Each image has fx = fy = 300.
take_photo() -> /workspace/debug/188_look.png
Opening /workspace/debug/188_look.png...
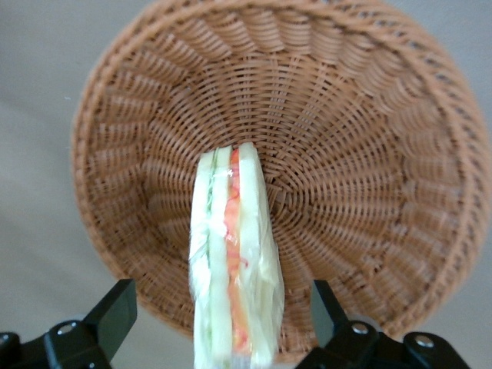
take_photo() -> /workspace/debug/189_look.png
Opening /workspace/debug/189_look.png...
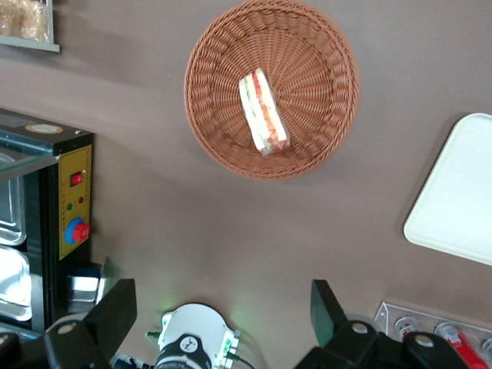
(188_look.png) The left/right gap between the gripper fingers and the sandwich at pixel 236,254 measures 0.5 centimeters right.
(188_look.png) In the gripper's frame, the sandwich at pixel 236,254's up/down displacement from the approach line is 0.6 centimeters up.
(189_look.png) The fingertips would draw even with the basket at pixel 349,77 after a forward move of 34.2 centimeters.
